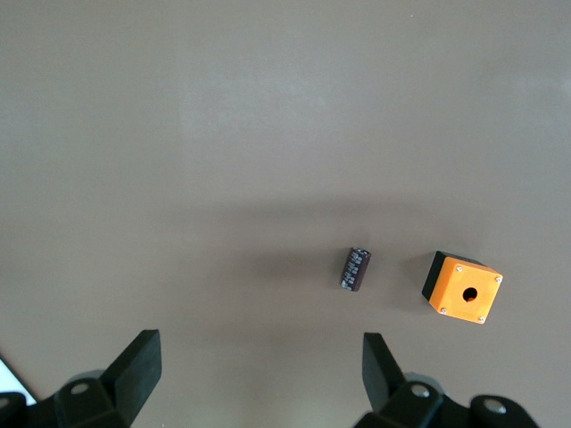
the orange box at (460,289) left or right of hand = right
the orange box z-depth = 0.482 m
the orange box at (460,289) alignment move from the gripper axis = right 0.257 m; down 0.081 m
